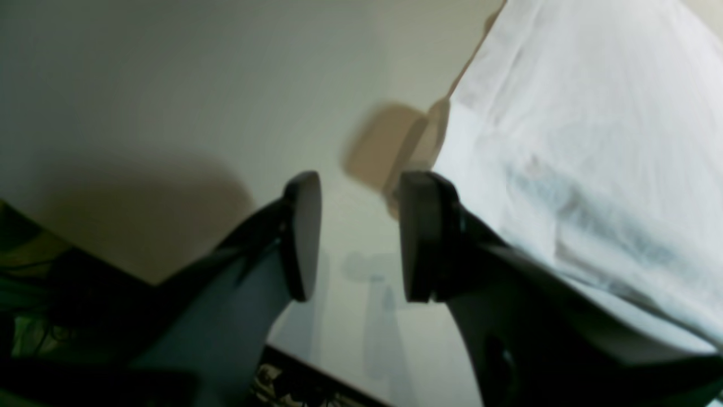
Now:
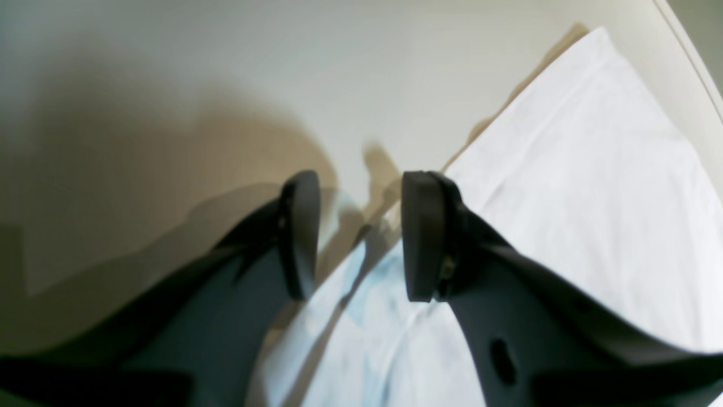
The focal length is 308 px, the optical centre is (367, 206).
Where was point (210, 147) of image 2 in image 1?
[331, 65]
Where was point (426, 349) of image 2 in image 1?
[495, 148]
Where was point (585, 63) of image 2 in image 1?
out of view
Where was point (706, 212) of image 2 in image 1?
[701, 21]
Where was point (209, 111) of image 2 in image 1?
[323, 47]
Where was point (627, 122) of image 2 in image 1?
out of view
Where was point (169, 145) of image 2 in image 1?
[312, 70]
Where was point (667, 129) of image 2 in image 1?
out of view
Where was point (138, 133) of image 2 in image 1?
[295, 67]
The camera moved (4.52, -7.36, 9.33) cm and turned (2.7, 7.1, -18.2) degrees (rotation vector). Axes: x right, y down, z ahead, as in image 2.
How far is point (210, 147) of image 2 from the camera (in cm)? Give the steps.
Match in image 1: (331, 65)
Lens distortion: small
Corrected for the turn = (331, 65) rotated by (-2.7, -7.1, 18.2) degrees = (337, 70)
Shift in x = 337 - 210 = 127 px
Pixels from centre = 337 - 367 = -30 px
Depth = (focal length * move right - pixels from centre * move ahead) / shift = (308 * 4.52 - (-30) * 9.33) / 127 = (1392.16 - (-279.9)) / 127 = 1672.06 / 127 = 13.2 cm
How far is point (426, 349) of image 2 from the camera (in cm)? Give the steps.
Match in image 1: (495, 148)
Lens distortion: small
Corrected for the turn = (495, 148) rotated by (-2.7, -7.1, 18.2) degrees = (461, 200)
Shift in y = 200 - 349 = -149 px
Pixels from centre = 200 - 206 = -6 px
Depth = (focal length * move down - pixels from centre * move ahead) / shift = (308 * (-7.36) - (-6) * 9.33) / (-149) = (-2266.88 - (-55.98)) / (-149) = -2210.9 / (-149) = 14.8 cm
